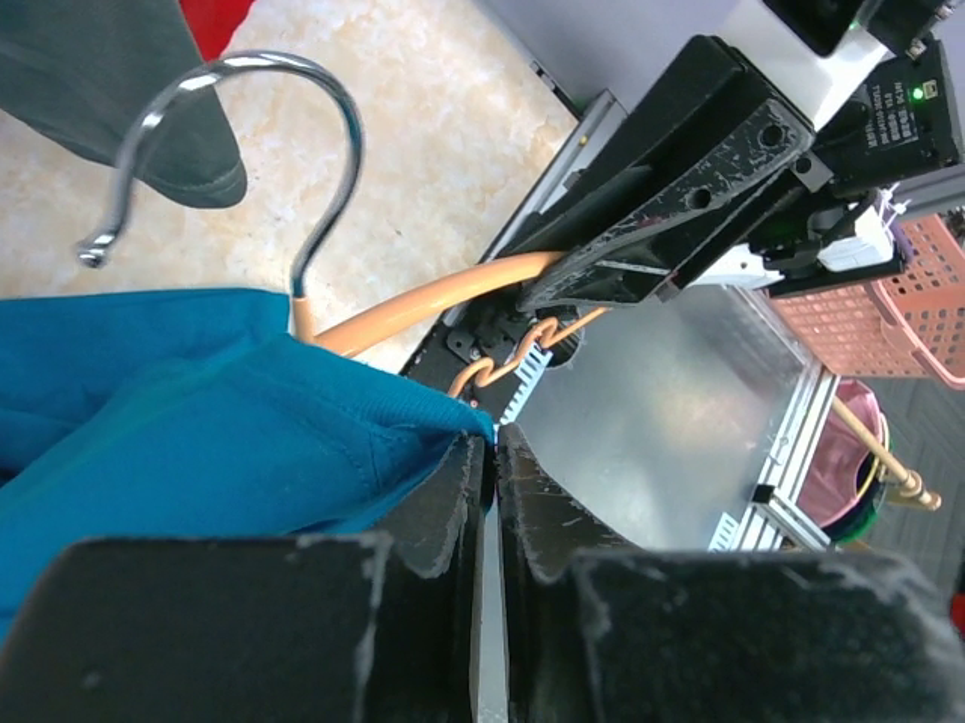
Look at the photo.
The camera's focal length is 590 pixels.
Query: How far sideways must you move the gripper to be aligned with the red garment near (x=219, y=21)? Roughly is fine.
Result: 16 cm to the left.
Query: Please tell me the depth of the silver hook as seen from the camera. Roughly is fine.
Result: ~26 cm.
Query: Looking down from my wrist, is the silver hook off to my left?
Result: Yes.
Query: From where this photo was taken, how far away is the red garment near (x=219, y=21)? Roughly is fine.
Result: ~33 cm.
